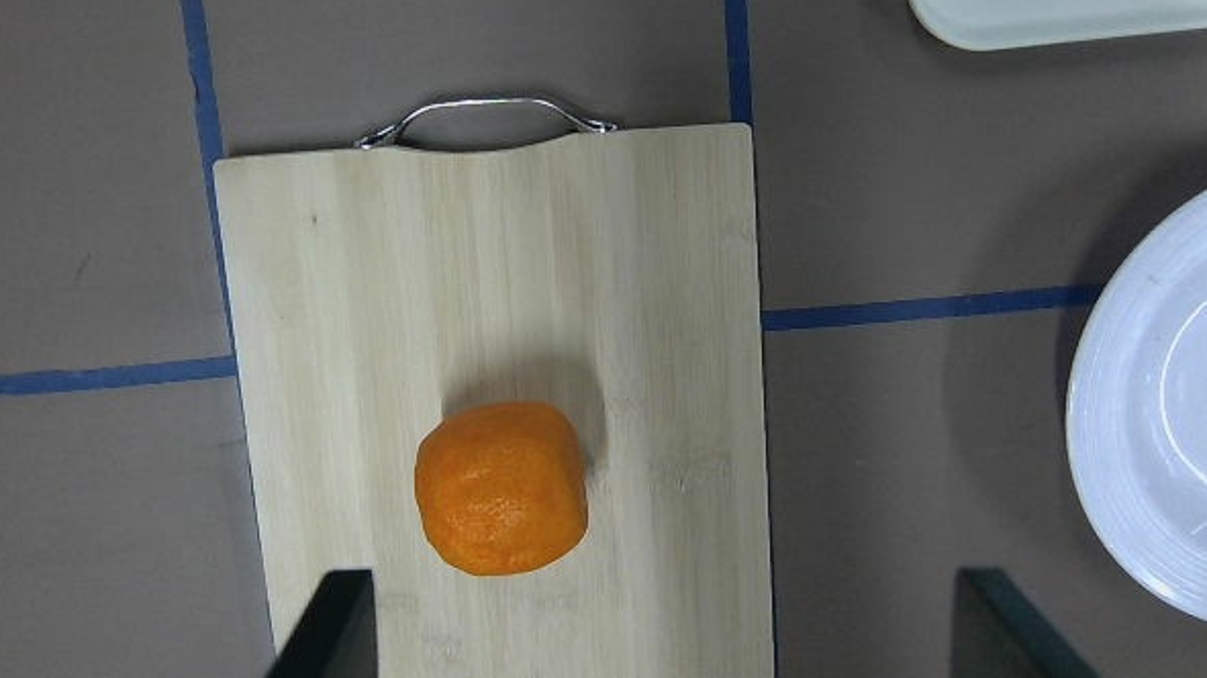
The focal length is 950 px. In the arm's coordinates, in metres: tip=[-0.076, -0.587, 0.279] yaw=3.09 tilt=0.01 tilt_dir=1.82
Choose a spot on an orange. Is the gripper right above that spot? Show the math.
Orange: at (503, 489)
Going straight down, the gripper lands at: (612, 304)
Gap right in the picture ≈ -0.047 m
Gap up in the picture ≈ -0.061 m
Picture right, in the arm's axes = (cos(yaw), sin(yaw)) = (cos(3.09), sin(3.09)) = (-0.999, 0.052)
Picture up, in the arm's axes = (-sin(yaw), cos(yaw)) = (-0.052, -0.999)
Move = gap right × picture right + gap up × picture up = -0.047 × (-0.999, 0.052) + (-0.061) × (-0.052, -0.999) = (0.050, 0.058) m
New position = tip + move = (-0.076, -0.587) + (0.050, 0.058) = (-0.026, -0.529) m
Distance to move = √(0.050² + 0.058²) = 0.077 m
Lined up (within 0.02 m)? 0.077 ≥ 0.02, so no
